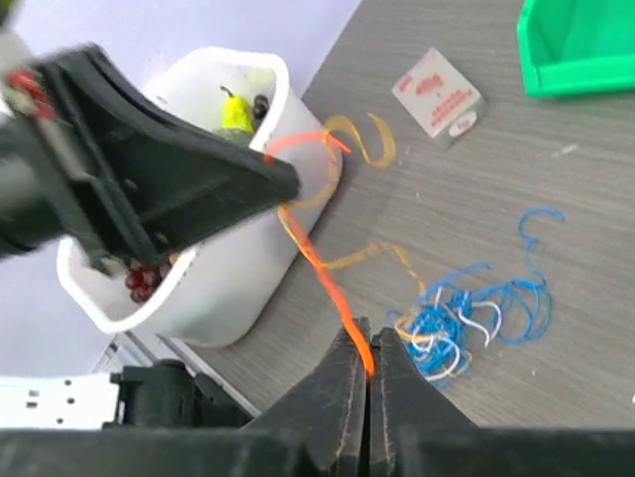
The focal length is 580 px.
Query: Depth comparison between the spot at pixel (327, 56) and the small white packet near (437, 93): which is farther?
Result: the spot at pixel (327, 56)
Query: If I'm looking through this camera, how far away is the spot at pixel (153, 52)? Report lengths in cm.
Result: 77.7 cm
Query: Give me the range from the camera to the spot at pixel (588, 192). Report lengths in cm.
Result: 48.9 cm
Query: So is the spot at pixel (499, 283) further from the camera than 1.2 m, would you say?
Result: no
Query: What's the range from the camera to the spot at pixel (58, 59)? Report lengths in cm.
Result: 26.3 cm
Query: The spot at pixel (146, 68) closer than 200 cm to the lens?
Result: yes
